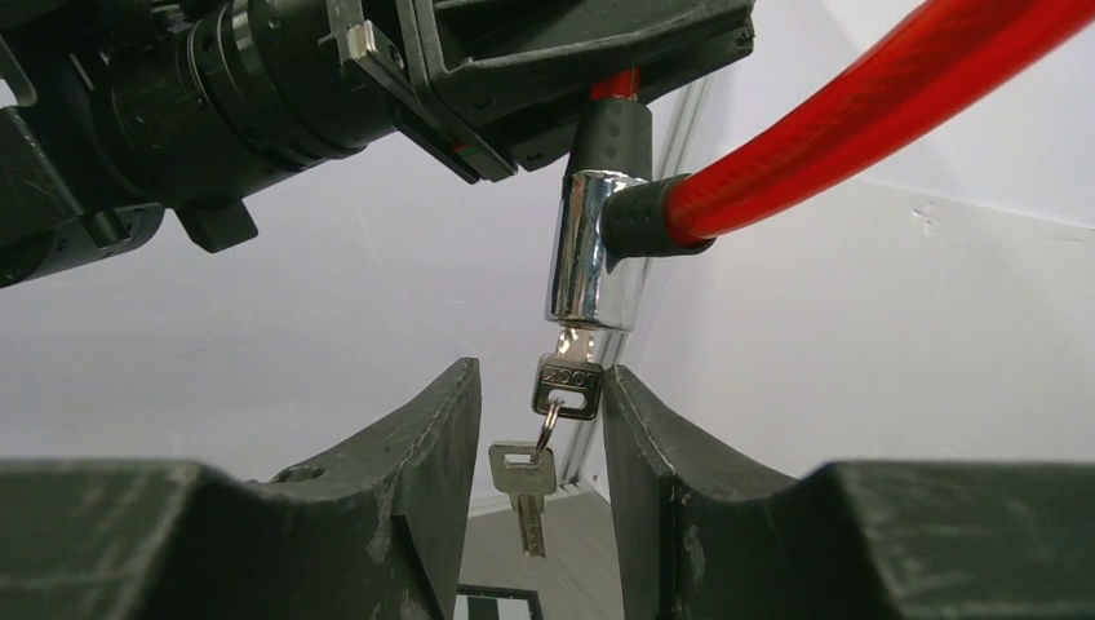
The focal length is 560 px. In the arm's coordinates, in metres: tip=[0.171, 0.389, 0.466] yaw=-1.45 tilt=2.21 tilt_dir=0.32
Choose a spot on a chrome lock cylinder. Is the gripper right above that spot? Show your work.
Chrome lock cylinder: at (586, 252)
Where the gripper would land: (538, 374)
Gap right in the image ≈ 0.003 m
Gap up in the image ≈ -0.002 m
Image right, in the arm's axes = (cos(yaw), sin(yaw)) = (cos(-1.45), sin(-1.45)) = (0.121, -0.993)
Image up, in the arm's axes = (-sin(yaw), cos(yaw)) = (0.993, 0.121)
Move = gap right · image right + gap up · image up = 0.003 · (0.121, -0.993) + (-0.002) · (0.993, 0.121) = (-0.002, -0.003) m
Target = tip + move = (0.171, 0.389) + (-0.002, -0.003) = (0.169, 0.386) m
Length of the move = √((-0.002)² + (-0.003)²) = 0.004 m
Lined up (within 0.02 m)? 0.004 < 0.02, so yes
